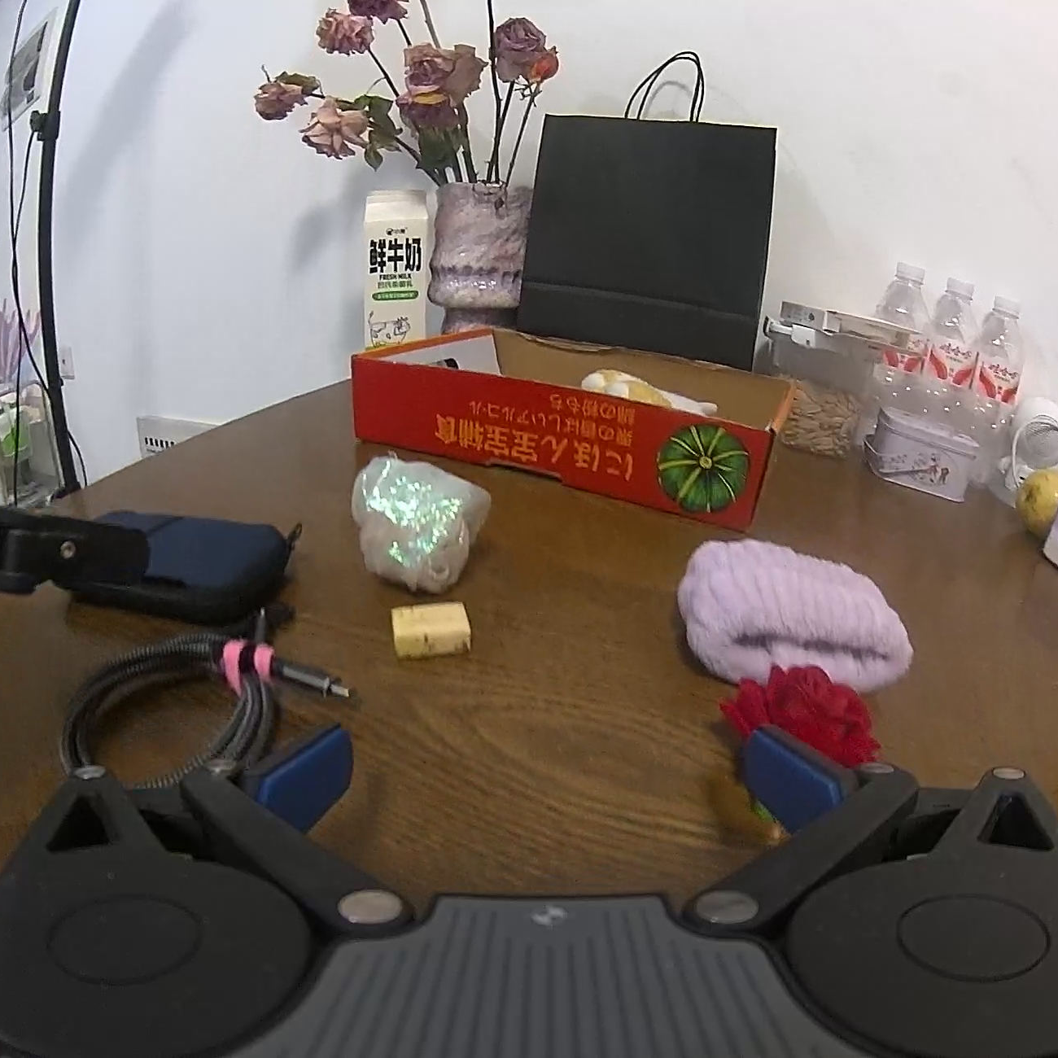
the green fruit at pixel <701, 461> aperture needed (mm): 56
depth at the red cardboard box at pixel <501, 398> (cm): 40.1
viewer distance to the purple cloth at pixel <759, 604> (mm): 226
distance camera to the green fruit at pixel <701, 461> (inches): 14.3
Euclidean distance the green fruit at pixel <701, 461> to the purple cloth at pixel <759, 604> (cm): 16.2
